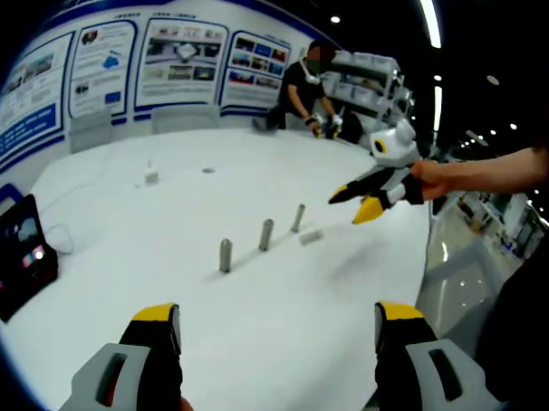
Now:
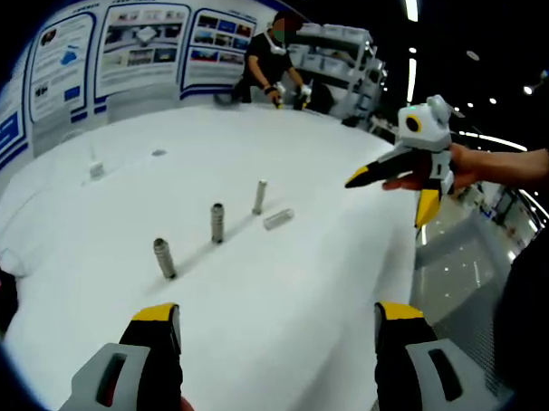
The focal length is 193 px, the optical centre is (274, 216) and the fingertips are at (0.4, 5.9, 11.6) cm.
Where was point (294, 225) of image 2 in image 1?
[325, 244]
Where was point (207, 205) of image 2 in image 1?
[257, 219]
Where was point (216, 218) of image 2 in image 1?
[265, 230]
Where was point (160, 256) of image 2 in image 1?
[223, 253]
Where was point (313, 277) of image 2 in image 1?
[338, 288]
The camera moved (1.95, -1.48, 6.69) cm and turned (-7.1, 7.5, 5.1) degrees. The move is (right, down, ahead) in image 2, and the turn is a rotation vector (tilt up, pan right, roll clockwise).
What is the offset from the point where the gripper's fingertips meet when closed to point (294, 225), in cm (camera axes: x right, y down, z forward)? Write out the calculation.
Same point in image 1: (325, 244)
Lens distortion: small
With the camera's turn undone = (325, 244) rotated by (7.1, -7.5, -5.1) degrees = (300, 216)
Disparity in y = 216 - 225 = -9 px, too small to triangulate
Estimated depth: about 29.4 cm
Right of the camera = (x - centre x) * depth / focal length = (294 - 274) * 29.4 / 193 = 3.0 cm
Down from the camera = (y - centre y) * depth / focal length = (225 - 216) * 29.4 / 193 = 1.4 cm
From the fingertips = (right, down, depth) - fingertips = (3.0, 1.4, 29.4) - (0.4, 5.9, 11.6) = (2.6, -4.5, 17.8) cm
If I closed now, would that point be between the fingertips? no
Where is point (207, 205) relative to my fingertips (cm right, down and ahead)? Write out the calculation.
Same point in image 1: (257, 219)
Lens distortion: too large to triangulate
Estimated depth: about 29.0 cm
Right of the camera: about -10.4 cm
Down from the camera: about -1.8 cm
From the fingertips = (right, down, depth) - fingertips = (-10.4, -1.8, 29.0) - (0.4, 5.9, 11.6) = (-10.8, -7.7, 17.4) cm
If I closed now, would that point be between the fingertips? no
